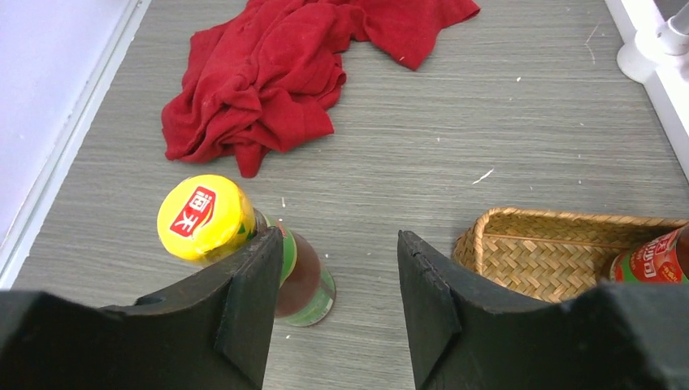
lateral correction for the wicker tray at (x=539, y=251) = right
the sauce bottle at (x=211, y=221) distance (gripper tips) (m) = 0.053
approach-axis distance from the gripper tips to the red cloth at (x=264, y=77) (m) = 0.207
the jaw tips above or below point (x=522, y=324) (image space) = above
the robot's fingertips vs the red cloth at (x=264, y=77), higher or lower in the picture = lower
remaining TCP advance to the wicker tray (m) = 0.068
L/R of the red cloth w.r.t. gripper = left
